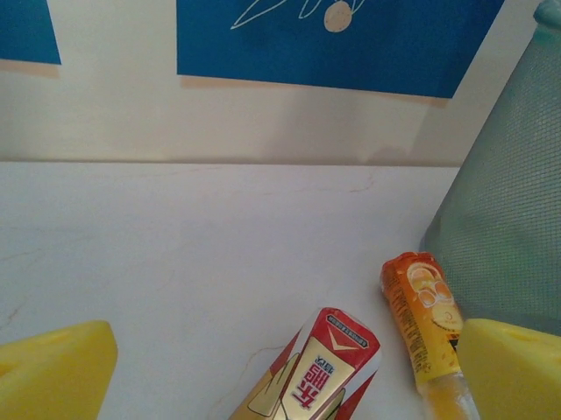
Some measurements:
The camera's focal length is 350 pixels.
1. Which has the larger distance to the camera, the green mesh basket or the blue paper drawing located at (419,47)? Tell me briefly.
The blue paper drawing.
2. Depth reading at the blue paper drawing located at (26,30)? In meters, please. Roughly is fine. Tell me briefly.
0.35 m.
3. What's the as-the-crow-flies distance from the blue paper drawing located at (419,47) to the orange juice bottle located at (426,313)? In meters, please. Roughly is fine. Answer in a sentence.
I'd say 0.36 m.
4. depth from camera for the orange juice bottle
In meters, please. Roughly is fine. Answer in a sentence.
It's 0.31 m away.
